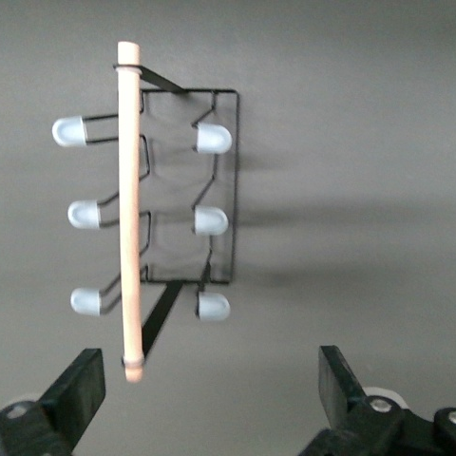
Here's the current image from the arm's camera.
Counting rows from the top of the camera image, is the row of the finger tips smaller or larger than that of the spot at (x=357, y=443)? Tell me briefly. The row number is smaller for the finger tips.
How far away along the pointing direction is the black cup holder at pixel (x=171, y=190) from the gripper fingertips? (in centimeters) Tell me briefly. Roughly 27.8 centimetres.
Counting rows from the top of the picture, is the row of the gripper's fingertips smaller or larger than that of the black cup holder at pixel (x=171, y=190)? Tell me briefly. The row number is larger for the gripper's fingertips.
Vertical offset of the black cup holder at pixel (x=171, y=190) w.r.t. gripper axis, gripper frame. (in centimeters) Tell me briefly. I'd say 8.7 centimetres up.
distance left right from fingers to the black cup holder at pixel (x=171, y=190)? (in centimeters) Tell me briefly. Roughly 6.6 centimetres to the left.
